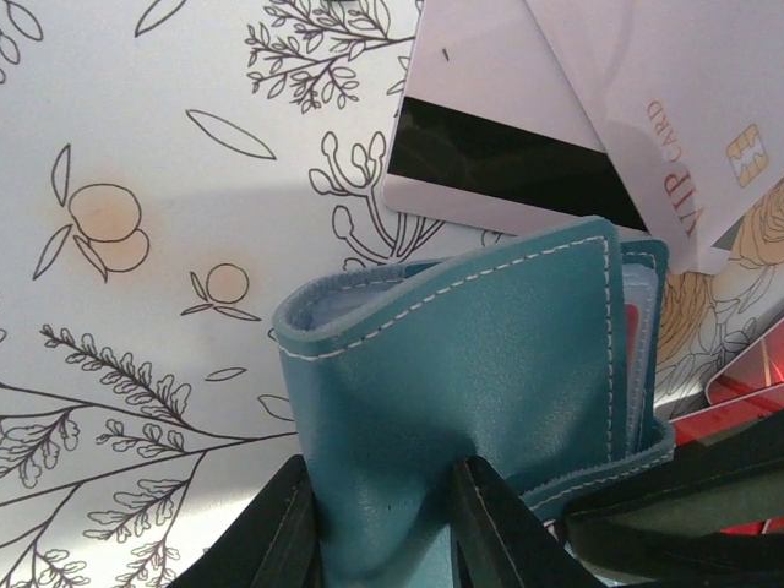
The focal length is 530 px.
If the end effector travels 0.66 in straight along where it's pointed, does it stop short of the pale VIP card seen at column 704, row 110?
Yes

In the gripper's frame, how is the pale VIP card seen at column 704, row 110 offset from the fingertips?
Right: 2.5 in; up: 2.4 in; forward: 1.6 in

